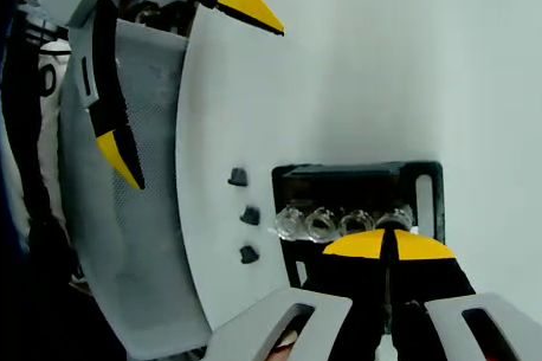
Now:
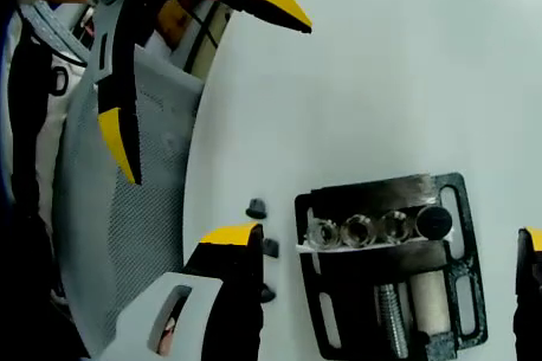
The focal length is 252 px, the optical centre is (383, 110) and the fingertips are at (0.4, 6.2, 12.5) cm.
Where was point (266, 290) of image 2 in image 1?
[250, 251]
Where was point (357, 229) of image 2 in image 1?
[320, 224]
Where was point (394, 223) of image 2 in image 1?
[356, 222]
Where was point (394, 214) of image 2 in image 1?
[358, 214]
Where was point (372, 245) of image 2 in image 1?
[332, 238]
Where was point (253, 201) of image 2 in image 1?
[235, 171]
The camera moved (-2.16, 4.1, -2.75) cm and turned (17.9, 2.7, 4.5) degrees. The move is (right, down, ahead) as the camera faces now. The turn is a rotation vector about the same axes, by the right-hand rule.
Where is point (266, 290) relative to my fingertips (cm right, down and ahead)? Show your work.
Same point in image 1: (250, 251)
Lens distortion: noticeable, but triangulation still works here
With the camera's turn undone = (250, 251) rotated by (-17.9, -2.7, -4.5) degrees = (211, 405)
Shift in y = 405 − 290 = 115 px
Pixels from centre = 405 − 110 = 295 px
Depth = (focal length × move down − pixels from centre × move ahead) ÷ shift = (252 × 4.1 − 295 × (-2.75)) ÷ 115 = (1033.2 − (-811.25)) ÷ 115 = 1844.45 ÷ 115 = 16.0 cm
Right of the camera ≈ -10.2 cm
Down from the camera ≈ 15.7 cm
Offset = (right, down, depth) − fingertips = (-10.2, 15.7, 16.0) − (0.4, 6.2, 12.5) = (-10.6, 9.5, 3.5) cm
Would closing now pinch that exact spot? no
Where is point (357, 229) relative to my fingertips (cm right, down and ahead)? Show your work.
Same point in image 1: (320, 224)
Lens distortion: noticeable, but triangulation still works here
With the camera's turn undone = (320, 224) rotated by (-17.9, -2.7, -4.5) degrees = (306, 349)
Shift in y = 349 − 229 = 120 px
Pixels from centre = 349 − 110 = 239 px
Depth = (focal length × move down − pixels from centre × move ahead) ÷ shift = (252 × 4.1 − 239 × (-2.75)) ÷ 120 = (1033.2 − (-657.25)) ÷ 120 = 1690.45 ÷ 120 = 14.1 cm
Right of the camera ≈ -1.5 cm
Down from the camera ≈ 7.2 cm
Offset = (right, down, depth) − fingertips = (-1.5, 7.2, 14.1) − (0.4, 6.2, 12.5) = (-1.9, 1.0, 1.6) cm
Would closing now pinch that exact spot? no
